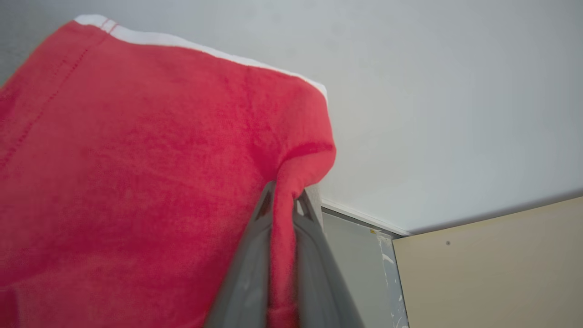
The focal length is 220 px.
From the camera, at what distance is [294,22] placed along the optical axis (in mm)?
256

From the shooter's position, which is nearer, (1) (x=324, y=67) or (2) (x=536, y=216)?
(1) (x=324, y=67)

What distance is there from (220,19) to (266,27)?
0.054 m

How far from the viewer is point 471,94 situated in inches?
13.12

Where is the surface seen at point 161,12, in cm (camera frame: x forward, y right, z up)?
(24.6, -15.0, 19.2)

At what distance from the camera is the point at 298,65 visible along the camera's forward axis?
0.980 feet

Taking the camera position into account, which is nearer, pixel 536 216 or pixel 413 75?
pixel 413 75

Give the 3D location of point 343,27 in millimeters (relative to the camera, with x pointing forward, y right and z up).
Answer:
(261, 62, 182)

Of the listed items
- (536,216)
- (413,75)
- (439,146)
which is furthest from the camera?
(536,216)

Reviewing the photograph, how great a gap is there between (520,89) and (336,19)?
30.5 cm

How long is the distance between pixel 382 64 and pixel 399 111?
98mm

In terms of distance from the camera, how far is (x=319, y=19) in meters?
0.254

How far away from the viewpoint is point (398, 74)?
0.310 m

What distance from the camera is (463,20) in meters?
0.251

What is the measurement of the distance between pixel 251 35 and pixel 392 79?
0.204 m

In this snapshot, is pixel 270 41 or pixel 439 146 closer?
pixel 270 41

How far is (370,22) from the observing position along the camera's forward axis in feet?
0.838

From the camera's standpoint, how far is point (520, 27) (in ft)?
0.833

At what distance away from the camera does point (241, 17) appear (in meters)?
0.251

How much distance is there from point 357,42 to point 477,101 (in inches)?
9.03

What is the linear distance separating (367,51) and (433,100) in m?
0.147

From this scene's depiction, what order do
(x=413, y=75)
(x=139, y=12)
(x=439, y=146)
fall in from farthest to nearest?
(x=439, y=146) > (x=413, y=75) > (x=139, y=12)

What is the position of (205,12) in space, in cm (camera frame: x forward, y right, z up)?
(24.7, -9.9, 19.0)
